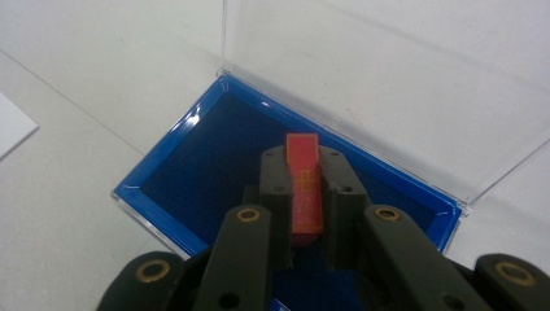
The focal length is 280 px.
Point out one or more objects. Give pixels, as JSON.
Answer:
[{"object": "clear hinged lid", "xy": [344, 73]}]

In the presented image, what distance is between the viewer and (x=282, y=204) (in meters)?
0.08

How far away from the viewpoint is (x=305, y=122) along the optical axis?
0.14m

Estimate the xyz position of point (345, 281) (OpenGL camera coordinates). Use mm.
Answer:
(28, -50, -111)

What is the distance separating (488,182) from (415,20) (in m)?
0.11

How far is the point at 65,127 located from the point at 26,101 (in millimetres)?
37

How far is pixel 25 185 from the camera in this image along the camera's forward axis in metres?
0.15

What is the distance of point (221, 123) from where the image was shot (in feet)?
0.47

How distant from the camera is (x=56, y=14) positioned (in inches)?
8.22

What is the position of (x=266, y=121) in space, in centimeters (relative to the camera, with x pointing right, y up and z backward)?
(-0.4, 1.7, -14.3)

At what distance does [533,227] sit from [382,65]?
4.41 inches

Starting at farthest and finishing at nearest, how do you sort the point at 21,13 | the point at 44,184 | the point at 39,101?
the point at 21,13
the point at 39,101
the point at 44,184

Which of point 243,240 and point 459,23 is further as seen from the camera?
point 459,23

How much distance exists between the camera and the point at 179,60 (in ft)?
0.60

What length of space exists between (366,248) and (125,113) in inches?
6.18

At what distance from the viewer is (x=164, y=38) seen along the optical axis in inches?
7.57

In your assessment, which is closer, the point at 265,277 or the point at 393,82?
the point at 265,277

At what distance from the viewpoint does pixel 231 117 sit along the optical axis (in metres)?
0.14
